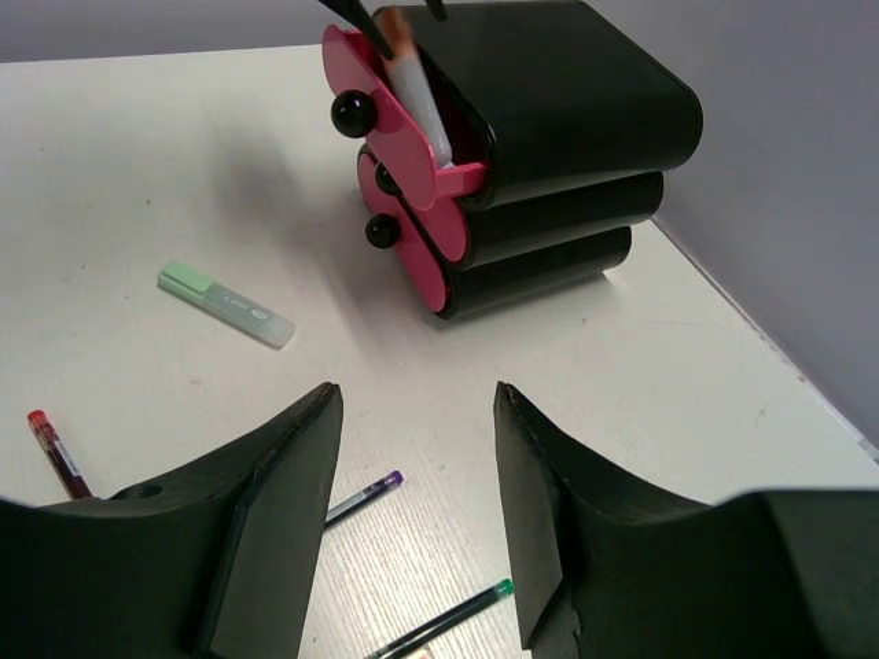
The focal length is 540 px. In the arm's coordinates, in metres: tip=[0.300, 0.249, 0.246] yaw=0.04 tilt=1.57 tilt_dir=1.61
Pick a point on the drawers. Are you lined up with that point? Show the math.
Drawers: at (453, 180)
Spot straight below the gripper: (355, 597)
Gap right in the image ≈ 0.026 m
Gap up in the image ≈ 0.200 m
Image right, in the arm's axes = (cos(yaw), sin(yaw)) = (cos(0.04), sin(0.04)) = (0.999, 0.040)
Image up, in the arm's axes = (-sin(yaw), cos(yaw)) = (-0.040, 0.999)
Move = gap right × image right + gap up × image up = 0.026 × (0.999, 0.040) + 0.200 × (-0.040, 0.999) = (0.018, 0.201) m
Goal = tip + move = (0.300, 0.249) + (0.018, 0.201) = (0.318, 0.450) m
Length of the move = √(0.018² + 0.201²) = 0.202 m
Lined up (within 0.02 m)? 0.202 ≥ 0.02, so no
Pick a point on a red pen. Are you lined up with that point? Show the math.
Red pen: at (55, 453)
Spot straight below the gripper: (355, 597)
Gap right in the image ≈ -0.198 m
Gap up in the image ≈ 0.071 m
Image right, in the arm's axes = (cos(yaw), sin(yaw)) = (cos(0.04), sin(0.04)) = (0.999, 0.040)
Image up, in the arm's axes = (-sin(yaw), cos(yaw)) = (-0.040, 0.999)
Move = gap right × image right + gap up × image up = -0.198 × (0.999, 0.040) + 0.071 × (-0.040, 0.999) = (-0.201, 0.063) m
Goal = tip + move = (0.300, 0.249) + (-0.201, 0.063) = (0.099, 0.312) m
Length of the move = √((-0.201)² + 0.063²) = 0.211 m
Lined up (within 0.02 m)? 0.211 ≥ 0.02, so no
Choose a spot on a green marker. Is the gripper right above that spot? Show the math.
Green marker: at (228, 305)
Spot straight below the gripper: (355, 597)
Gap right in the image ≈ -0.121 m
Gap up in the image ≈ 0.200 m
Image right, in the arm's axes = (cos(yaw), sin(yaw)) = (cos(0.04), sin(0.04)) = (0.999, 0.040)
Image up, in the arm's axes = (-sin(yaw), cos(yaw)) = (-0.040, 0.999)
Move = gap right × image right + gap up × image up = -0.121 × (0.999, 0.040) + 0.200 × (-0.040, 0.999) = (-0.129, 0.195) m
Goal = tip + move = (0.300, 0.249) + (-0.129, 0.195) = (0.171, 0.444) m
Length of the move = √((-0.129)² + 0.195²) = 0.234 m
Lined up (within 0.02 m)? 0.234 ≥ 0.02, so no
